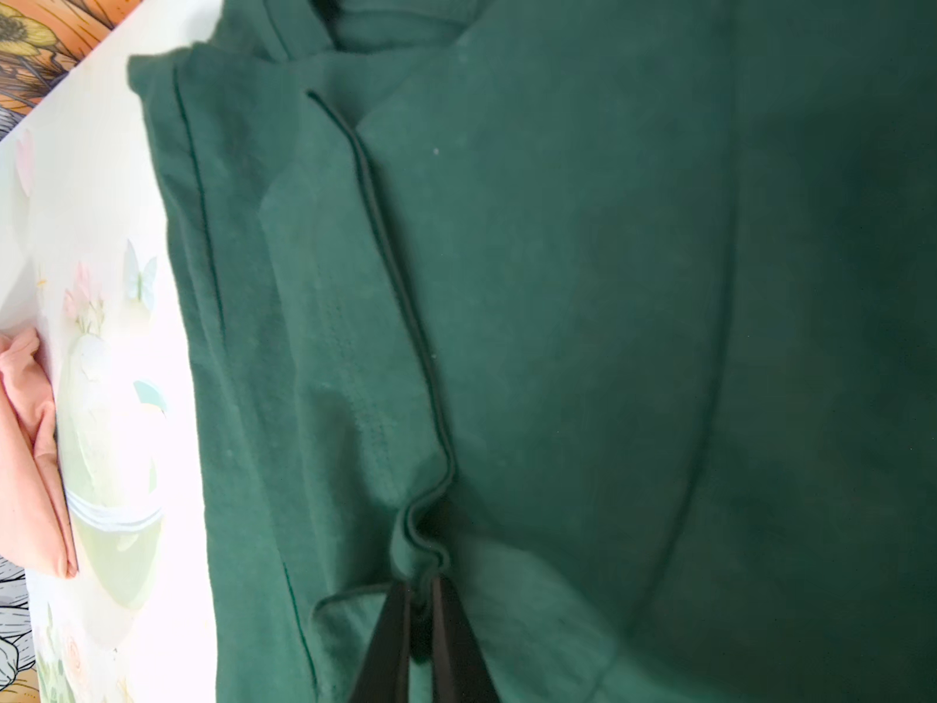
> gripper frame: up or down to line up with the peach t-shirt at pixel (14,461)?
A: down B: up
A
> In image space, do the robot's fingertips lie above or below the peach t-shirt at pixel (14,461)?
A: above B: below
B
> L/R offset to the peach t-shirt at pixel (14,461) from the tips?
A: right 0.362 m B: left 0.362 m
B
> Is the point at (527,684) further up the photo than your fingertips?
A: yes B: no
B
